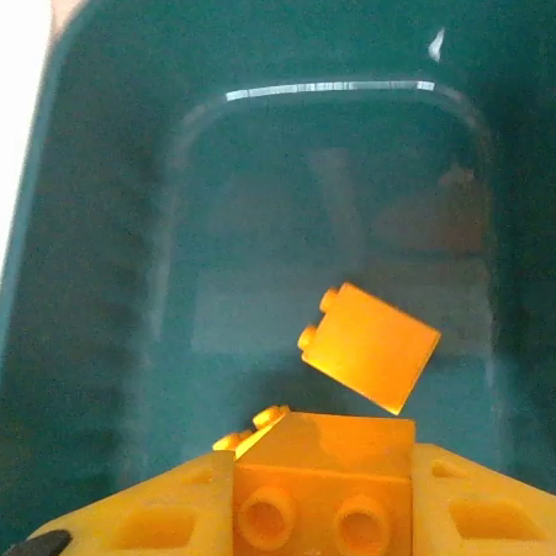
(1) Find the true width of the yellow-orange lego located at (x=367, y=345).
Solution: 0.038 metres.
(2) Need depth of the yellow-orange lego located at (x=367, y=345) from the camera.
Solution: 0.167 metres.
